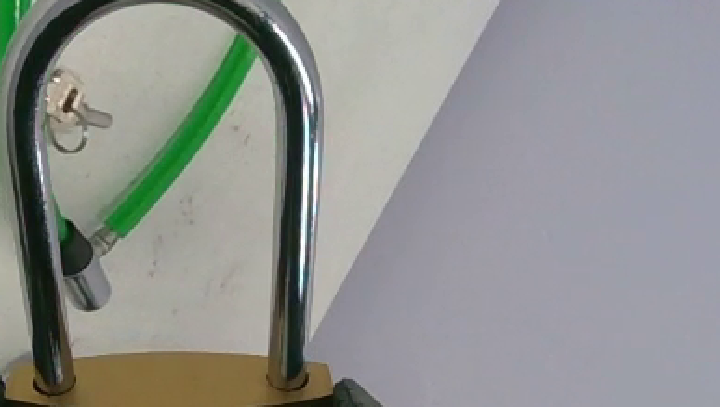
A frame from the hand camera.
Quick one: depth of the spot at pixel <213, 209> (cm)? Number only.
48.3

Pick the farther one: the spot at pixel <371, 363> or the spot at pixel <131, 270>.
spot at pixel <371, 363>

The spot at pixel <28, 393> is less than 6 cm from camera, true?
no

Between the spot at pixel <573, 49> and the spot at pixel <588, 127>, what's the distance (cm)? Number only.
7.6

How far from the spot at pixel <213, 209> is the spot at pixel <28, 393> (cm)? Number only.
35.8

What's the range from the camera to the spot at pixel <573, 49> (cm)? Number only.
82.9

